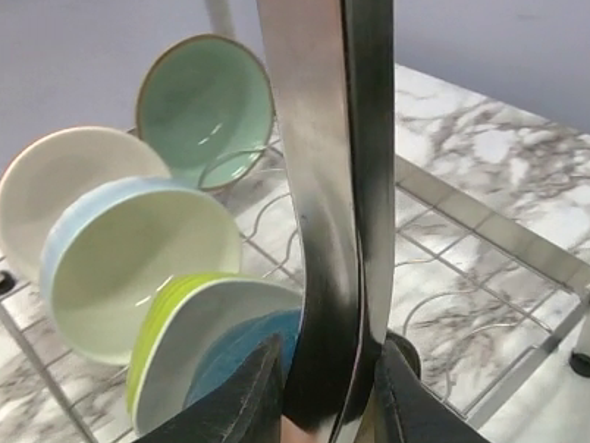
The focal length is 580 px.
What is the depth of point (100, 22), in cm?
51.7
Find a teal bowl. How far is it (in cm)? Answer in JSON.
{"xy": [206, 113], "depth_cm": 46.4}
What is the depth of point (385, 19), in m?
0.084
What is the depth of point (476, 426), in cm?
36.6
